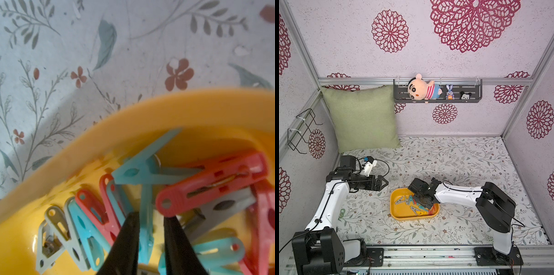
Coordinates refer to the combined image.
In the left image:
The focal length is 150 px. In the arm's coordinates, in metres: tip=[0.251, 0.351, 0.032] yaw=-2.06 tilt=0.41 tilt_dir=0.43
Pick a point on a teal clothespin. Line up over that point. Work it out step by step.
Teal clothespin: at (145, 176)
Spot straight below the gripper: (154, 216)
Error right in the image ≈ -0.005 m
Error up in the image ≈ 0.028 m
Image right, in the arm's axes = (cos(yaw), sin(yaw)) = (cos(-2.06), sin(-2.06)) = (-0.470, -0.883)
Image up, in the arm's axes = (-sin(yaw), cos(yaw)) = (0.883, -0.470)
Move = error right × image right + error up × image up = -0.005 × (-0.470, -0.883) + 0.028 × (0.883, -0.470) = (0.027, -0.009) m
Target = tip + move = (0.251, 0.351) + (0.027, -0.009) = (0.278, 0.342) m
Length of the move = √(0.027² + (-0.009)²) = 0.028 m
Lined up already (within 0.02 m)? 0.028 ≥ 0.02, so no
